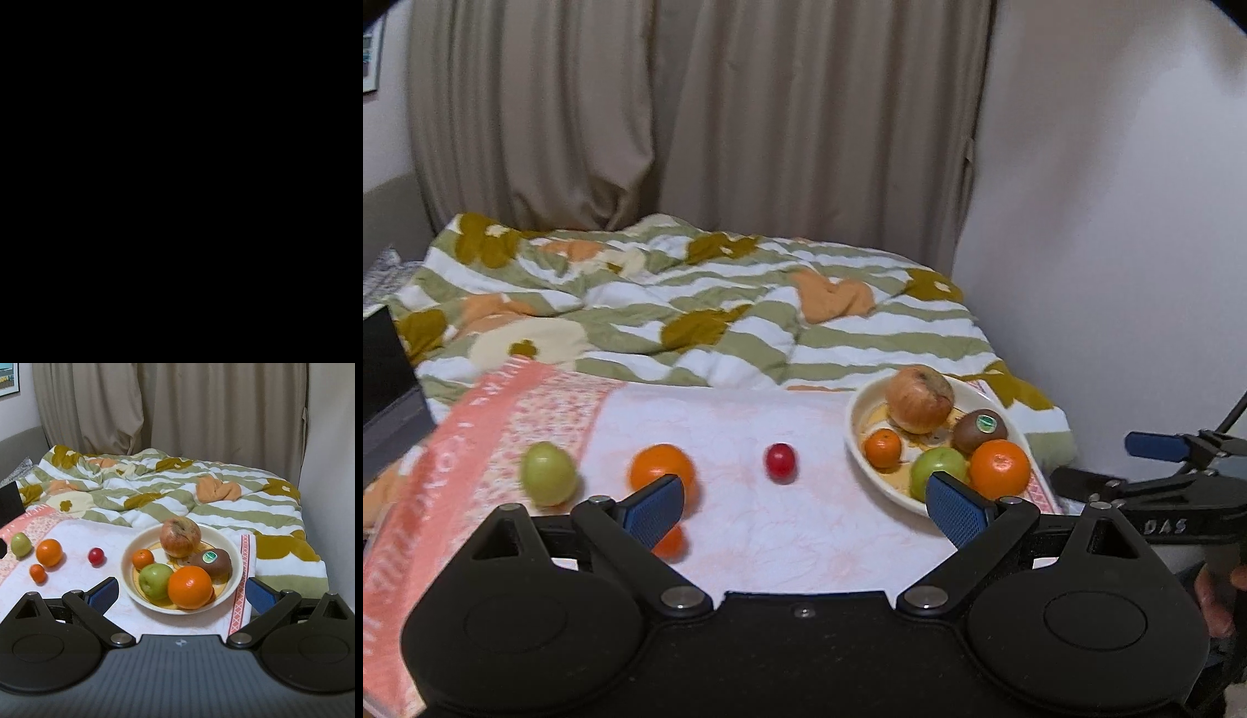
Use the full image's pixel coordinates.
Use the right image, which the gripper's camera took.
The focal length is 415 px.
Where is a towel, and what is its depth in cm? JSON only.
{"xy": [723, 431], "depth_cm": 40.6}
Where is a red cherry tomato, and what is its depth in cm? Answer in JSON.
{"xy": [780, 461], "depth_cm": 36.1}
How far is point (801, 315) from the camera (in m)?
0.925
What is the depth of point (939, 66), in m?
1.036
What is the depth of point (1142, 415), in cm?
62.3
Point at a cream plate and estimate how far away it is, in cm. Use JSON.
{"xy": [860, 458], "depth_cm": 35.4}
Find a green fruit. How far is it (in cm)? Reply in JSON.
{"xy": [547, 473], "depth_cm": 28.7}
